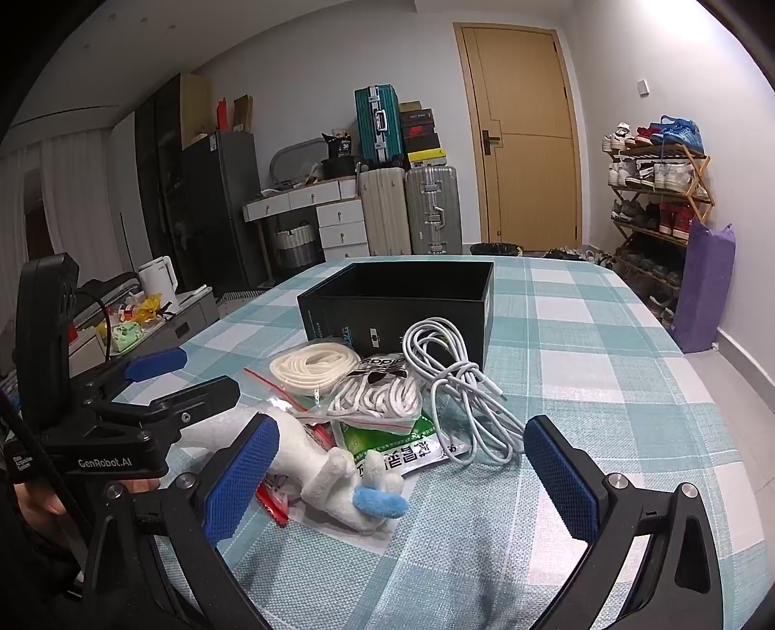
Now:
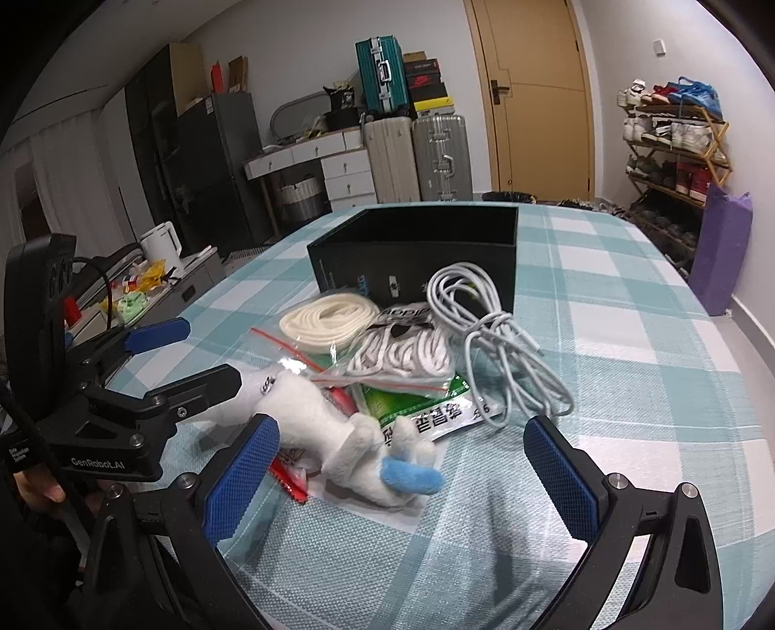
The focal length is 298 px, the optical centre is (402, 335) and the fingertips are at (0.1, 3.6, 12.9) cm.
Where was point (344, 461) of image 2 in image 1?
[320, 484]
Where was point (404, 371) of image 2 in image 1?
[377, 413]
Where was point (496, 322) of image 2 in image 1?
[461, 370]
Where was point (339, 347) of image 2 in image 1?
[322, 391]
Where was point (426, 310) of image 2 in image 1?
[401, 360]
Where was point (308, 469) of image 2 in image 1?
[289, 495]
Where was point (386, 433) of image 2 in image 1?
[360, 467]
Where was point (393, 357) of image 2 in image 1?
[368, 400]
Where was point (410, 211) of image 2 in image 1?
[393, 266]
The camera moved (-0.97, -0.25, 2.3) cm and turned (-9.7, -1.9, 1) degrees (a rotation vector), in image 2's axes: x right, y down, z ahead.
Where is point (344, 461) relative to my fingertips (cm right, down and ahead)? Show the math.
Same point in image 1: (320, 484)
Lens distortion: too large to triangulate
Depth ≈ 11.8 cm
Right of the camera ≈ -2.5 cm
Down from the camera ≈ 5.4 cm
From the fingertips = (right, down, depth) - fingertips = (-2.5, 5.4, 11.8) - (0.1, 3.6, 12.9) = (-2.6, 1.8, -1.1) cm
Between the fingers? maybe
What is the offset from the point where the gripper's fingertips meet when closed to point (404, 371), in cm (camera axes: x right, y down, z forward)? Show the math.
Same point in image 1: (377, 413)
Lens distortion: small
Corrected for the turn = (377, 413) rotated by (9.7, 1.9, -1) degrees = (388, 361)
Shift in x = 388 - 404 = -16 px
Pixels from centre = 388 - 402 = -14 px
Depth = (focal length × move right - pixels from centre × move ahead) / shift = (298 × (-0.97) - (-14) × 2.3) / (-16) = (-289.06 - (-32.2)) / (-16) = -256.86 / (-16) = 16.1 cm
Right of the camera = (x - centre x) × depth / focal length = (404 - 402) × 16.1 / 298 = 0.1 cm
Down from the camera = (y - centre y) × depth / focal length = (371 - 335) × 16.1 / 298 = 1.9 cm
From the fingertips = (right, down, depth) - fingertips = (0.1, 1.9, 16.1) - (0.1, 3.6, 12.9) = (0.0, -1.7, 3.2) cm
Between the fingers? no
